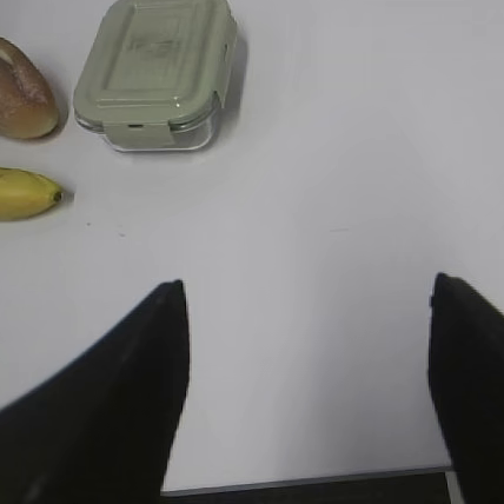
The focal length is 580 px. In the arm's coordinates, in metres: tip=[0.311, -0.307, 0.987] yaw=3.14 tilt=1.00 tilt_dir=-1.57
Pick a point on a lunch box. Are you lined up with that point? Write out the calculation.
Lunch box: at (153, 65)
Going straight down, the gripper lands at: (299, 478)
Gap right in the image ≈ -0.104 m
Gap up in the image ≈ 0.267 m
Image right, in the arm's axes = (cos(yaw), sin(yaw)) = (cos(3.14), sin(3.14)) = (-1.000, 0.002)
Image up, in the arm's axes = (-sin(yaw), cos(yaw)) = (-0.002, -1.000)
Move = gap right × image right + gap up × image up = -0.104 × (-1.000, 0.002) + 0.267 × (-0.002, -1.000) = (0.103, -0.267) m
New position = tip + move = (0.311, -0.307) + (0.103, -0.267) = (0.414, -0.574) m
Length of the move = √(0.103² + (-0.267)²) = 0.286 m
Lined up (within 0.02 m)? 0.286 ≥ 0.02, so no
